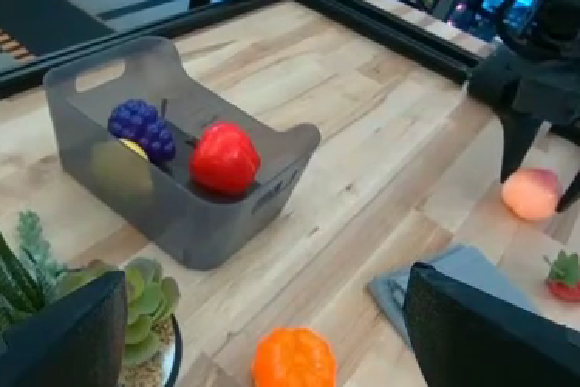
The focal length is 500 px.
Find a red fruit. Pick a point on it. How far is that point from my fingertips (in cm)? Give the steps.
Where the fingertips would meet: pixel (263, 290), depth ≈ 11.0 cm
Red fruit: pixel (571, 277), depth ≈ 41.3 cm
Ahead = object depth − fingertip depth = 41.3 − 11.0 = 30.3 cm
Right of the fingertips ≈ 28.5 cm
Down from the fingertips ≈ 4.3 cm
Total distance = √(ahead² + right² + down²) = √(30.3² + 28.5² + 4.3²) = 41.8 cm
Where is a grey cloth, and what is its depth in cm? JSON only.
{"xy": [461, 260], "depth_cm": 42.1}
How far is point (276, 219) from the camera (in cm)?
44.0
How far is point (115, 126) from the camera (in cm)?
43.9
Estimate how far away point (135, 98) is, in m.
0.489
